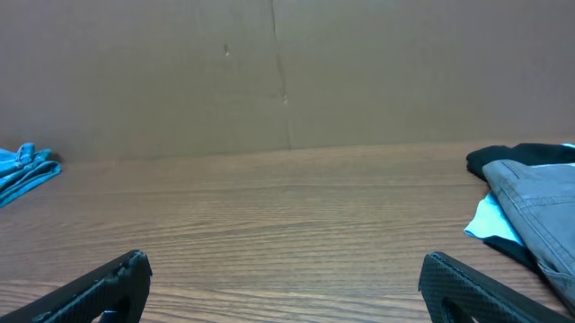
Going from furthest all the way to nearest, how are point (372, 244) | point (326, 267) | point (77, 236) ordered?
1. point (77, 236)
2. point (372, 244)
3. point (326, 267)

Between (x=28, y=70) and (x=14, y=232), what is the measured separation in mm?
378

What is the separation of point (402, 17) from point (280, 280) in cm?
47.1

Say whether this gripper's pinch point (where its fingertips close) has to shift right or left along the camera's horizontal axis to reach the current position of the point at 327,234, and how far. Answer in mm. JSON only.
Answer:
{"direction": "right", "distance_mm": 56}

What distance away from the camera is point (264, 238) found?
39.2 cm

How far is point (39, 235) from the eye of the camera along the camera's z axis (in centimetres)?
46.6

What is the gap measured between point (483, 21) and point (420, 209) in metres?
0.350

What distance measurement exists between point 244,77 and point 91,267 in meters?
0.410

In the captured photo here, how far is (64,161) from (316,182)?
2.210ft

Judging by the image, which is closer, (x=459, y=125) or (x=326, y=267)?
(x=326, y=267)

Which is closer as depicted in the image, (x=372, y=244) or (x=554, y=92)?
(x=372, y=244)

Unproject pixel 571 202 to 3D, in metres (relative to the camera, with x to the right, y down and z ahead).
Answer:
(0.309, 0.045, 0.311)

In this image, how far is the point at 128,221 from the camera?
47.3 cm

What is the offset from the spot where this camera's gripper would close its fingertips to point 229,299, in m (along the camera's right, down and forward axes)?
(-0.059, 0.113, 0.214)

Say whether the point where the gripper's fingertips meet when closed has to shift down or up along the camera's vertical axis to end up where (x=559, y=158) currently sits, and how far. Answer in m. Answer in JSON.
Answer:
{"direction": "up", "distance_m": 0.038}

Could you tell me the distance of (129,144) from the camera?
698mm

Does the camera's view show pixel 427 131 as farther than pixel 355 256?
Yes

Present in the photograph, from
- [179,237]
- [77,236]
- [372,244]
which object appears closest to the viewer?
[372,244]

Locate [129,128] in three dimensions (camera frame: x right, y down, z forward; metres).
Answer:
(-0.362, -0.074, 0.678)

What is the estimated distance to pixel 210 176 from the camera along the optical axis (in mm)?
581

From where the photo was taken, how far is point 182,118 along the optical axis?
648mm

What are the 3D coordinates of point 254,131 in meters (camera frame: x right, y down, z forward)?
(-0.066, -0.063, 0.638)

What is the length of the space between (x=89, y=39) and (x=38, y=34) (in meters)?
0.114

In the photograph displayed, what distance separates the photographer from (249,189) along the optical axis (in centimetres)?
51.3

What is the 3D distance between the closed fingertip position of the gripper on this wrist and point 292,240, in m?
0.293

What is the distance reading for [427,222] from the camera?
0.376 metres

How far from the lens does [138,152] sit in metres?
0.706
